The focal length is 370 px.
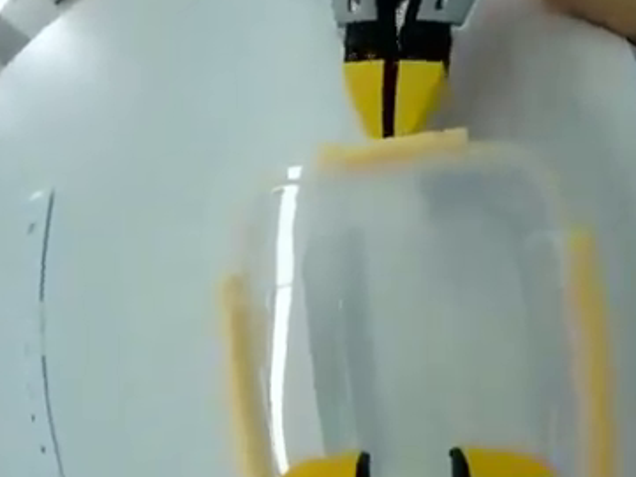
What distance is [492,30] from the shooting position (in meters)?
0.231

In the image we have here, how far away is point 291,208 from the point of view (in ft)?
0.779

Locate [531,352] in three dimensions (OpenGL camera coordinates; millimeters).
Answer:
(116, -63, -173)

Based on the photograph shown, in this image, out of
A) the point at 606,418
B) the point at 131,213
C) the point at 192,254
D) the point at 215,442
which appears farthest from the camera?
the point at 131,213

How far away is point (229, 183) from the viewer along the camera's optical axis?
257mm

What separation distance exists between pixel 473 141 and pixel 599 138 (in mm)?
91

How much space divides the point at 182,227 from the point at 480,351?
0.216 metres

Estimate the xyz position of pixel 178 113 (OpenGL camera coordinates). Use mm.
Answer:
(-125, 108, -295)

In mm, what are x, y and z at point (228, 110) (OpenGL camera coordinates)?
(-75, 101, -277)

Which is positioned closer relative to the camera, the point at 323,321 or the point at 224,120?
the point at 323,321

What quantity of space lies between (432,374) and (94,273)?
28.4 centimetres

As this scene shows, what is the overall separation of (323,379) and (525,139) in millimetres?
194

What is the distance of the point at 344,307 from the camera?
0.694 feet

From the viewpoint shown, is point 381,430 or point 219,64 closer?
point 381,430

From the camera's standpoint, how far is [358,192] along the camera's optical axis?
226mm

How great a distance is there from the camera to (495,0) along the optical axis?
9.39 inches

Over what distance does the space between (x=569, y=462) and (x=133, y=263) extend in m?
0.334

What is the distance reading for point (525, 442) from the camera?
6.33 inches

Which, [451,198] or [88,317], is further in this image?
[88,317]

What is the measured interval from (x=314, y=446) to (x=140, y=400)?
14.4cm

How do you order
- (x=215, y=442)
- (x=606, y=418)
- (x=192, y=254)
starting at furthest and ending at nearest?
1. (x=192, y=254)
2. (x=215, y=442)
3. (x=606, y=418)

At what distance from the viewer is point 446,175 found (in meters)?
0.213

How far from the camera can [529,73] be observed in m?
0.214
